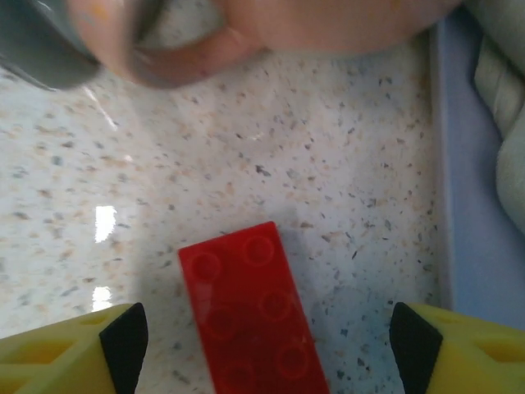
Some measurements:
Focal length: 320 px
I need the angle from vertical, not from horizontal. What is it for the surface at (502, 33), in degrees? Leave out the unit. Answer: 2
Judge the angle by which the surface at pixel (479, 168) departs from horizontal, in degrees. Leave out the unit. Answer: 7
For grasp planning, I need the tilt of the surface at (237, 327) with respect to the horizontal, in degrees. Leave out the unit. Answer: 3
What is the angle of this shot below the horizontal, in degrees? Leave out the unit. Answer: 79
